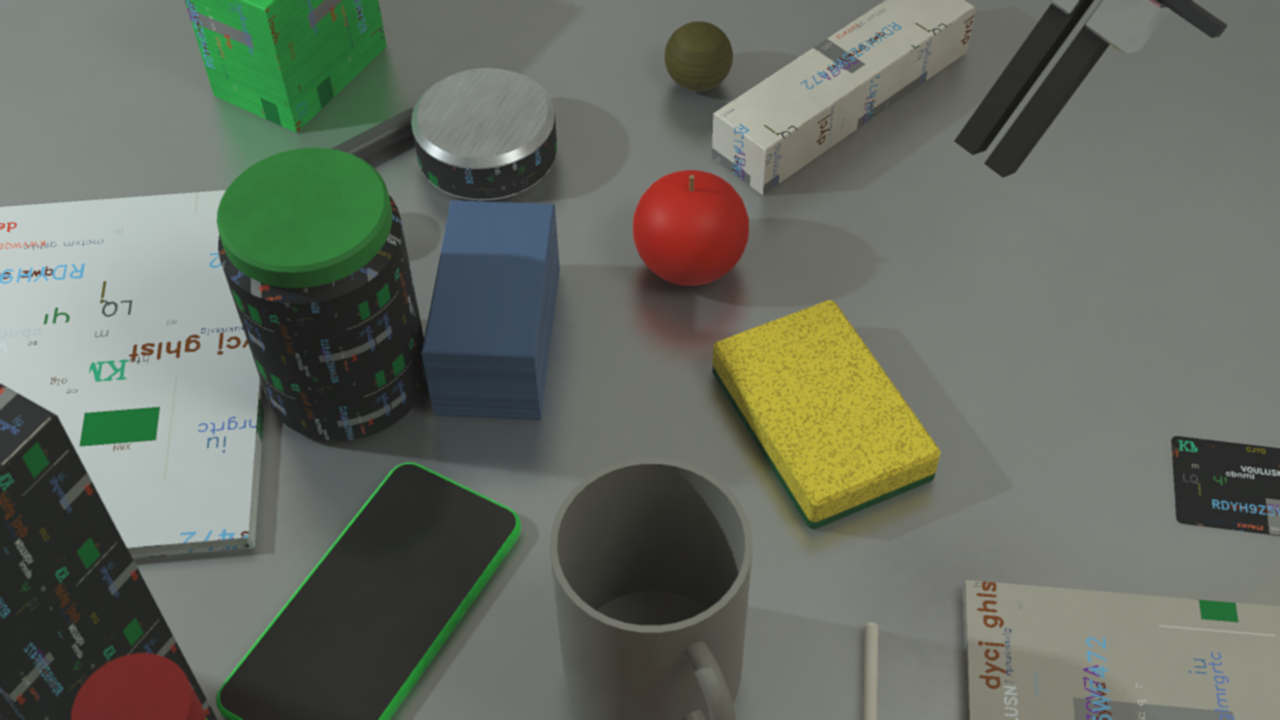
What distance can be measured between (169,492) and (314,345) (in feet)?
0.382

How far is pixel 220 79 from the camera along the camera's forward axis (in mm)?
956

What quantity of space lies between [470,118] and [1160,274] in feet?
1.336

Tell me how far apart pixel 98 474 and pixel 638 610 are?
0.936 ft

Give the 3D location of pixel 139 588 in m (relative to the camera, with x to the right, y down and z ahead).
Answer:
(-0.179, 0.082, 0.554)

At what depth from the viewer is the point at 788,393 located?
0.795 m

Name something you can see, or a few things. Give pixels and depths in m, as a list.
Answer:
- sponge (824, 413): 0.787 m
- phone (375, 604): 0.741 m

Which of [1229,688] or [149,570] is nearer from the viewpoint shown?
[1229,688]

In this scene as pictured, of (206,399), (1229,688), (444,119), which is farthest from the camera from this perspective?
(444,119)

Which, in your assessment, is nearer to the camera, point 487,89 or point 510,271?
point 510,271

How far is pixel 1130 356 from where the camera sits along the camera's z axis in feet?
2.753

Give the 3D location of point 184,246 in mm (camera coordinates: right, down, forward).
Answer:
(-260, -65, 883)

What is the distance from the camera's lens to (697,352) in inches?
33.24

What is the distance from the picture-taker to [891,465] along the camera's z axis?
76.7 cm

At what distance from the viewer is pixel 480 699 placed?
0.719 metres

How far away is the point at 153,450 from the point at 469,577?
184 mm

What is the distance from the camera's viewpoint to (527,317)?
31.04 inches

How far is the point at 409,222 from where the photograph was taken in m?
0.906
